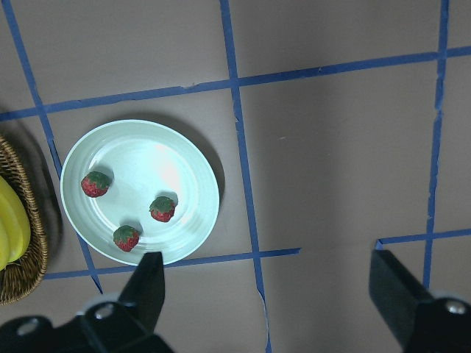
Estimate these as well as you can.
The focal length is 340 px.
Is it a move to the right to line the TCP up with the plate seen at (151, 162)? no
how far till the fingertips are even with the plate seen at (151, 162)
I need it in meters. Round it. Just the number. 0.28
